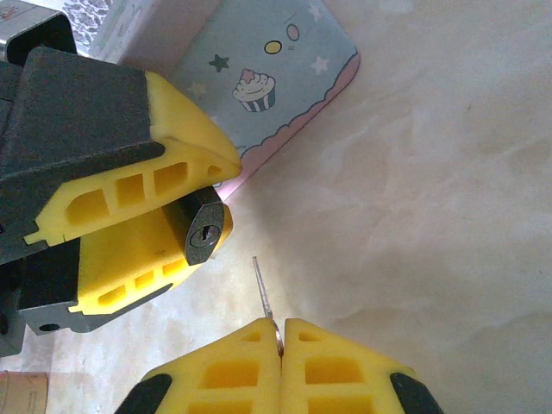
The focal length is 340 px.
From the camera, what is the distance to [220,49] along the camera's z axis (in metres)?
0.11

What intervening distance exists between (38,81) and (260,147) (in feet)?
0.28

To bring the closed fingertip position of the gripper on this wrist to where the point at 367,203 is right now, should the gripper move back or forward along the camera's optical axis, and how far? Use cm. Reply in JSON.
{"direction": "forward", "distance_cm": 2.0}

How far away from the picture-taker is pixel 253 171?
6.54 inches

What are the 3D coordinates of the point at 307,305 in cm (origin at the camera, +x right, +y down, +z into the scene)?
(1.1, 3.3, 11.7)

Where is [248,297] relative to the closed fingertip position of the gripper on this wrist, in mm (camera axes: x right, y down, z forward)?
(-12, 1, 48)

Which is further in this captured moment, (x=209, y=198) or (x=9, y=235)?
(x=209, y=198)

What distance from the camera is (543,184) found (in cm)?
7.8

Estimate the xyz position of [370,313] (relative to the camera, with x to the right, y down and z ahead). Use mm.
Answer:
(28, 30, 99)

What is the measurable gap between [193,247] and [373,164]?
0.225ft

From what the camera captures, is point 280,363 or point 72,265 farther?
point 72,265

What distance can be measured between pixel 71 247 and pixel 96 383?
0.527ft

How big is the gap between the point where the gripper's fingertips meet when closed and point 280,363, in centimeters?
2.5

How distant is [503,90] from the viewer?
9.2cm

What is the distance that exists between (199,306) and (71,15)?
2.279 feet

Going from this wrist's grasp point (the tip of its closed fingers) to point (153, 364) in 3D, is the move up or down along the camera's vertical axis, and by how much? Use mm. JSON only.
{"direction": "down", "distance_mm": 47}

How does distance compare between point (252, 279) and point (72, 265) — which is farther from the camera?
point (252, 279)

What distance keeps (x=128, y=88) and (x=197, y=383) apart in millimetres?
82

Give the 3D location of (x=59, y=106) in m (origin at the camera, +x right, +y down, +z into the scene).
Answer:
(-0.056, -0.027, 0.086)

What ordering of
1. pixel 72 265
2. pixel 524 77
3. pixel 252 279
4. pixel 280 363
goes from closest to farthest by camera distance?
pixel 280 363
pixel 524 77
pixel 72 265
pixel 252 279

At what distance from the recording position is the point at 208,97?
0.12m

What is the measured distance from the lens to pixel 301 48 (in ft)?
0.41

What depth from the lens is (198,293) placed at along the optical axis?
16.9 centimetres

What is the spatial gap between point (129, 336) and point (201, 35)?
0.18 metres

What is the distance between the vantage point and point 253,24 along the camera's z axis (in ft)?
0.36

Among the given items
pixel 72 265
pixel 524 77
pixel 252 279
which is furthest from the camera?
pixel 252 279

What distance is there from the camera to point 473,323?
79mm
